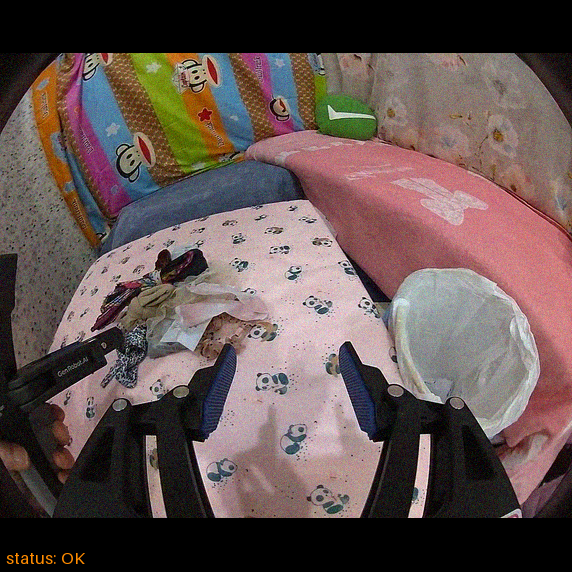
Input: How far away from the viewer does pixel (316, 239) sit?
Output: Around 39.1cm.
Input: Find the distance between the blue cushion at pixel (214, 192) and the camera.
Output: Around 69.1cm.
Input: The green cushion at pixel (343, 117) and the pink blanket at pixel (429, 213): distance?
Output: Around 97.1cm.
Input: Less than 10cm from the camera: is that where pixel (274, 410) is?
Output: No.
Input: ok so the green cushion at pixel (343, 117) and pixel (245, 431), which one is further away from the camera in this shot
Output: The green cushion at pixel (343, 117).
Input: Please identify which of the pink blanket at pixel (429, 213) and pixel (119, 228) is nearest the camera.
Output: The pink blanket at pixel (429, 213).
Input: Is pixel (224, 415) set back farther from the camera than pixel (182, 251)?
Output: No.
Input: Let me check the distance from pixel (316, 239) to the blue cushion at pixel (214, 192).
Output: Around 50.1cm.
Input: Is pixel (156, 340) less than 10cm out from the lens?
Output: No.
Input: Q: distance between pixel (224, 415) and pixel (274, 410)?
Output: Around 5.3cm.
